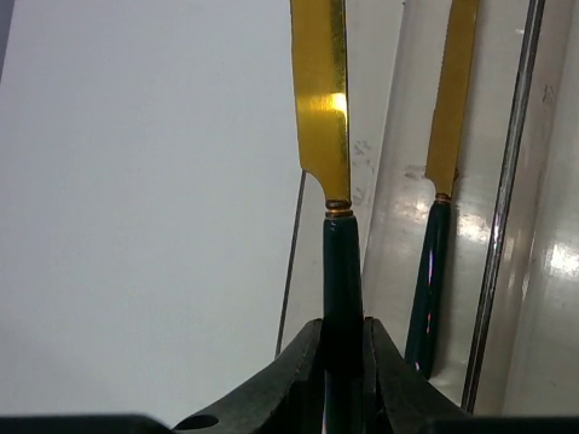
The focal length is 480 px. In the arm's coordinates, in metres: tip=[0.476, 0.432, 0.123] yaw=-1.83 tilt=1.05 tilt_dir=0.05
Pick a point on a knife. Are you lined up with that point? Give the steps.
Knife: at (461, 32)
Going straight down, the gripper lands at: (431, 325)
Gap right in the image ≈ 0.021 m
Gap up in the image ≈ 0.129 m
Image right, in the arm's axes = (cos(yaw), sin(yaw)) = (cos(-1.83), sin(-1.83)) = (-0.256, -0.967)
Image up, in the arm's axes = (-sin(yaw), cos(yaw)) = (0.967, -0.256)
Move = gap right · image right + gap up · image up = 0.021 · (-0.256, -0.967) + 0.129 · (0.967, -0.256) = (0.119, -0.053) m
New position = tip + move = (0.476, 0.432) + (0.119, -0.053) = (0.595, 0.379) m
Distance to move = √(0.119² + (-0.053)²) = 0.130 m
Lined up (within 0.02 m)? 0.130 ≥ 0.02, so no
